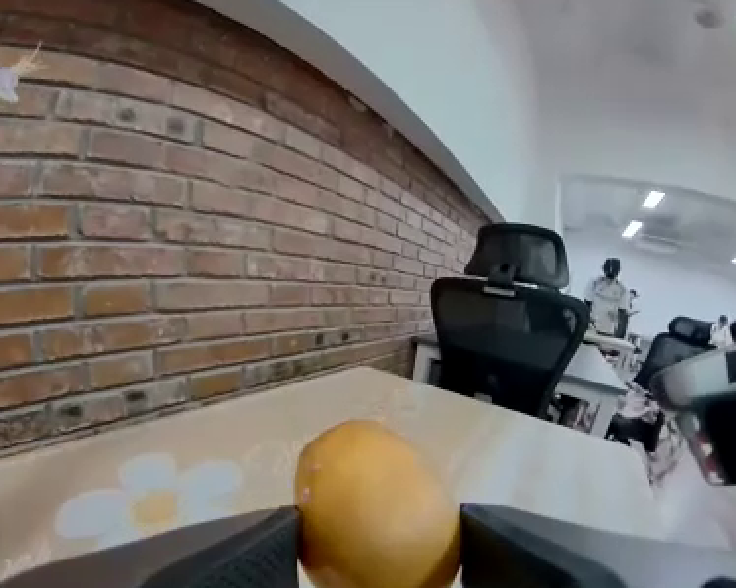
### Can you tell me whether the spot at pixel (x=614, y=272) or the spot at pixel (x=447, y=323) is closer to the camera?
The closer one is the spot at pixel (x=447, y=323).

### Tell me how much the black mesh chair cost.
Can't tell from the photo.

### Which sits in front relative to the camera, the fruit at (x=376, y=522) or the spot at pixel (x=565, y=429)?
The fruit at (x=376, y=522) sits closer.

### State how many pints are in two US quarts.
There are four US pints in two US quarts.

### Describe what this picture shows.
A gripper holds a round, orange-yellow object over a pale table with a flower design, beside a brick-patterned wall in a room with black office chairs and people in the background.

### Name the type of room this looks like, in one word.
Office

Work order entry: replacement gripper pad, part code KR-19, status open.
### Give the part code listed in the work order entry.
KR-19

